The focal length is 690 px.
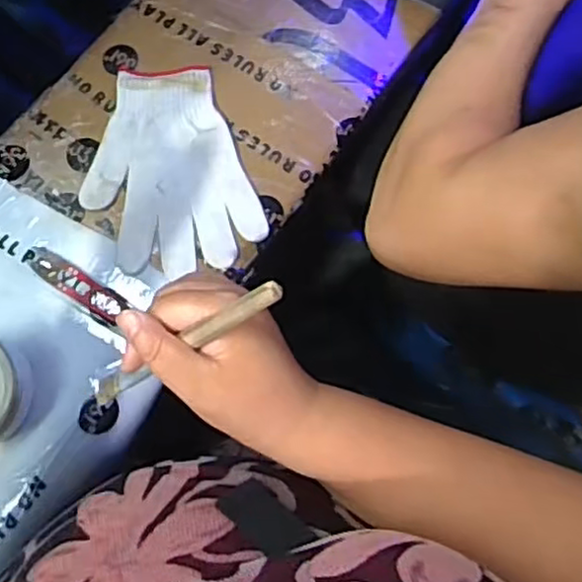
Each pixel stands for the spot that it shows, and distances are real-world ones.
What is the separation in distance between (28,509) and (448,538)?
1.003ft

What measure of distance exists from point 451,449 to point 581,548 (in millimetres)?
73

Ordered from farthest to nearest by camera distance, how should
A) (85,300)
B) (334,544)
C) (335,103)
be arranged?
(335,103) → (85,300) → (334,544)

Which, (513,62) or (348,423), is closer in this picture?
(348,423)

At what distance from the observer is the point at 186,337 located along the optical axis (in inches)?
15.19

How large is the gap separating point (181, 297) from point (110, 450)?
216mm

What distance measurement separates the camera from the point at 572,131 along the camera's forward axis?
40.9 cm

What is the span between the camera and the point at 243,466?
45.5cm

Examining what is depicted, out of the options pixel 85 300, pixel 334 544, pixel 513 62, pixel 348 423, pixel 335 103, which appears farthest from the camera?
pixel 335 103

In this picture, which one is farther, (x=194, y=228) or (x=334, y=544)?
(x=194, y=228)

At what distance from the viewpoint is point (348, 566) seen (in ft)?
1.046

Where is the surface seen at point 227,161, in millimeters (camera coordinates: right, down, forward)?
(-57, -115, 600)

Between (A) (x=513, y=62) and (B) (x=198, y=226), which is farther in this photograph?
(B) (x=198, y=226)

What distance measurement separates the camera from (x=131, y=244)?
58.0 cm

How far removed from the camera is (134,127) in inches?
23.33

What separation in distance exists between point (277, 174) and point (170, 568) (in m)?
0.342

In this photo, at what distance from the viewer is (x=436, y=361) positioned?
906 mm

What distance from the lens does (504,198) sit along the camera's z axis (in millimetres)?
430

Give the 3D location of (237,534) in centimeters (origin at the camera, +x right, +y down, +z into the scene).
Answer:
(-3.2, 12.8, 39.6)

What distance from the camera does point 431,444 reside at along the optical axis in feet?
1.361

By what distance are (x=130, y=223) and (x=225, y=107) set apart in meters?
0.139

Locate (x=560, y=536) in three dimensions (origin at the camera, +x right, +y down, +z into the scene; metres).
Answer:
(0.133, 0.121, 0.406)

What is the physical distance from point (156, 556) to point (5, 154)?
0.374 m
